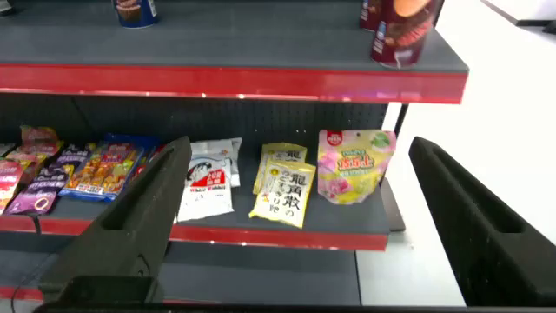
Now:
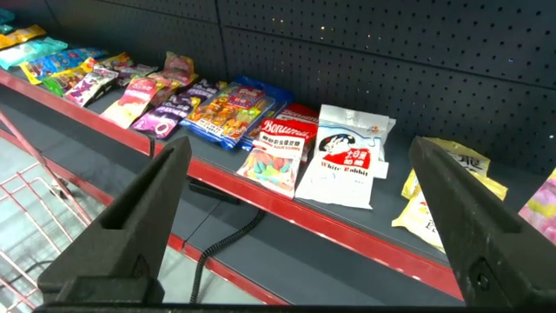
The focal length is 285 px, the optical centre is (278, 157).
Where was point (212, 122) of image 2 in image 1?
[91, 184]
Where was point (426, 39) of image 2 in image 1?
hidden
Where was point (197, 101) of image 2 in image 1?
[71, 168]
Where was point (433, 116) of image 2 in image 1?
[264, 129]
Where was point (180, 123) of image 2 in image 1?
[59, 193]
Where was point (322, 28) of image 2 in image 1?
hidden
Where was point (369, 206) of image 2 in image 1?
[232, 209]
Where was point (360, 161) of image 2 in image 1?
[218, 179]
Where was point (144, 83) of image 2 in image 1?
[6, 166]
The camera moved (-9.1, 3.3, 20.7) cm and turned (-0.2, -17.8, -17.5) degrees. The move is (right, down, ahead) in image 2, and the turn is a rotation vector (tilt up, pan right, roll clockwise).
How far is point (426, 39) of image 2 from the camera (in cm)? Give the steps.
Match in image 1: hidden, so can't triangulate
Estimated depth: about 52.3 cm
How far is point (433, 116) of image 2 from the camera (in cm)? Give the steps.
Match in image 1: (264, 129)
Lens distortion: small
Corrected for the turn = (264, 129) rotated by (0.2, 17.8, 17.5) degrees = (363, 138)
Shift in x = 363 - 433 = -70 px
Pixels from centre = 363 - 278 = 85 px
Depth = (focal length * move right - pixels from centre * move ahead) / shift = (285 * (-9.1) - 85 * 20.7) / (-70) = (-2593.5 - 1759.5) / (-70) = -4353 / (-70) = 62.2 cm
